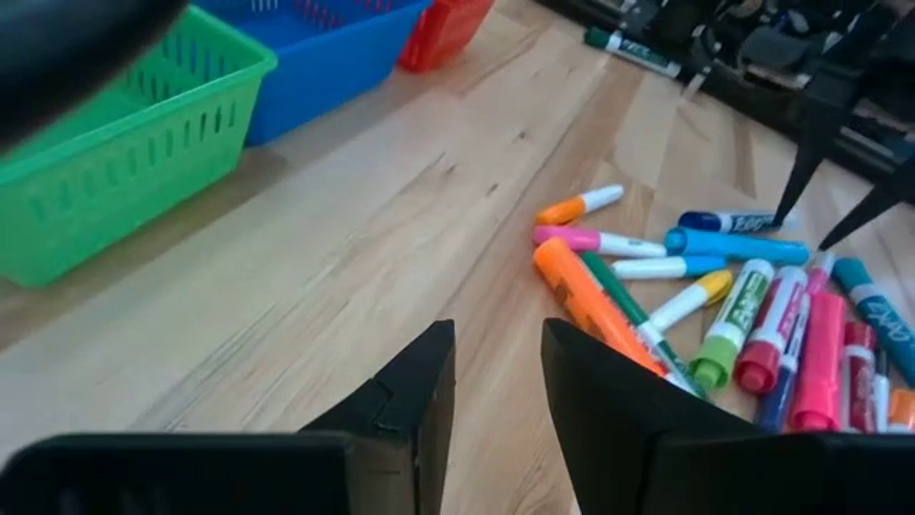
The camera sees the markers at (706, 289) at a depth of 257 millimeters.
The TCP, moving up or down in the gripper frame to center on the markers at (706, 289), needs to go 47 millimeters down.
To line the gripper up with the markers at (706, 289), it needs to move 127 millimeters right.
